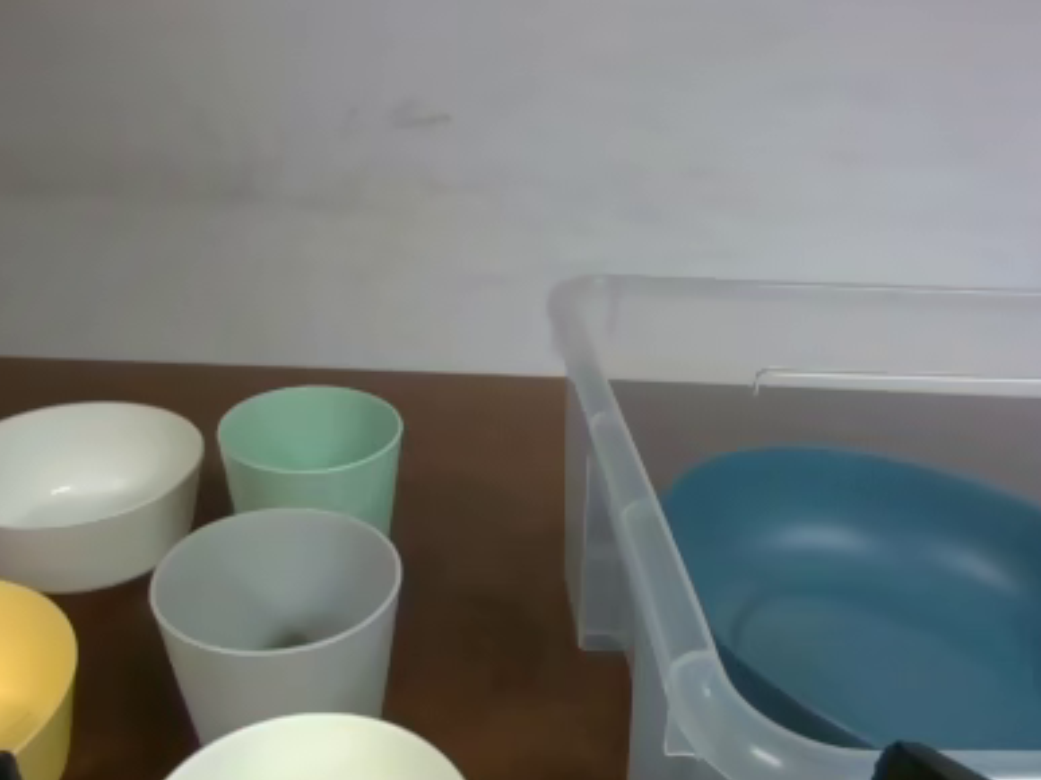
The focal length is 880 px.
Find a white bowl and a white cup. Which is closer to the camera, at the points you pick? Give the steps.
White bowl: at (65, 485), depth ≈ 45.2 cm
White cup: at (275, 582), depth ≈ 31.2 cm
Comparison: 31.2 < 45.2
Closer to the camera: white cup
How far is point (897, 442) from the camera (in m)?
0.411
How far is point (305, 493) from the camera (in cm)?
33.7
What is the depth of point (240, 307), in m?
0.618
